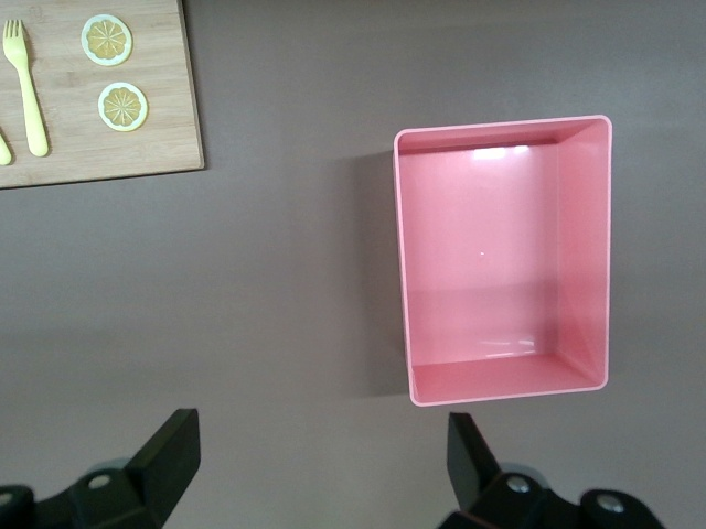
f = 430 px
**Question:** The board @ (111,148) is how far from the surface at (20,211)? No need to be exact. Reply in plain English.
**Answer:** Straight line: 0.16 m.

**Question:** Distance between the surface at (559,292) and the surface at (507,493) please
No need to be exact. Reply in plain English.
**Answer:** I'd say 0.55 m.

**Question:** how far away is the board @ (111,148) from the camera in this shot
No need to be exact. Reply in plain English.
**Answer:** It's 0.54 m away.

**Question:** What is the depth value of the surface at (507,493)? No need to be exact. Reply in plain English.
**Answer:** Around 0.10 m.

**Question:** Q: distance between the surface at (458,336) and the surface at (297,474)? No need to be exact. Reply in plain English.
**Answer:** Approximately 0.31 m.

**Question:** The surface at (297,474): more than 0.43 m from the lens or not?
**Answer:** Yes.

